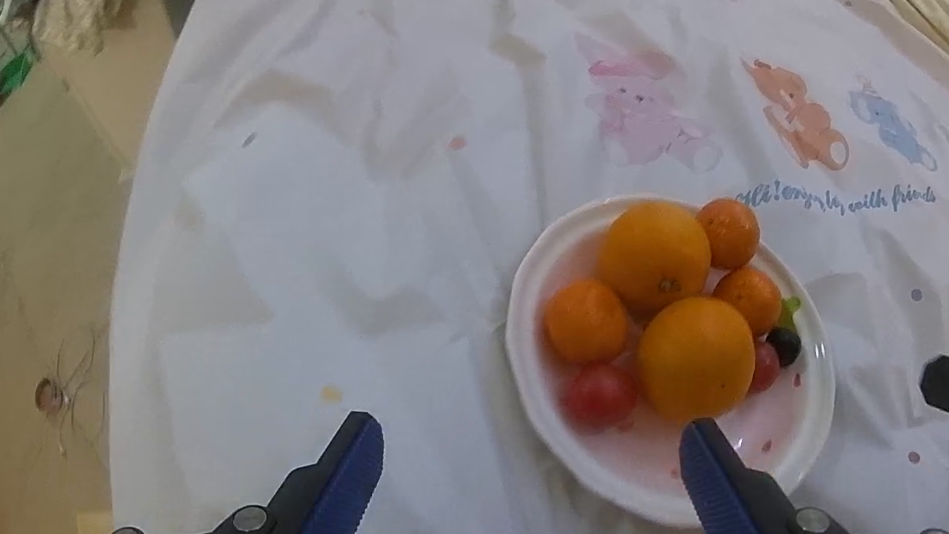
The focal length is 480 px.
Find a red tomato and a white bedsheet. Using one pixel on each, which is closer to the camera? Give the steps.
Red tomato: pixel (598, 400), depth ≈ 21.8 cm
White bedsheet: pixel (411, 47), depth ≈ 32.9 cm
Comparison: 21.8 < 32.9
Answer: red tomato
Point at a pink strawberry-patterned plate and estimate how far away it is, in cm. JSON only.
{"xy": [776, 428], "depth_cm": 24.2}
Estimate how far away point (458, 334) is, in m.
0.235
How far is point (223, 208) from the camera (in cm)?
23.3
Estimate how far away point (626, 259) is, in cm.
24.5
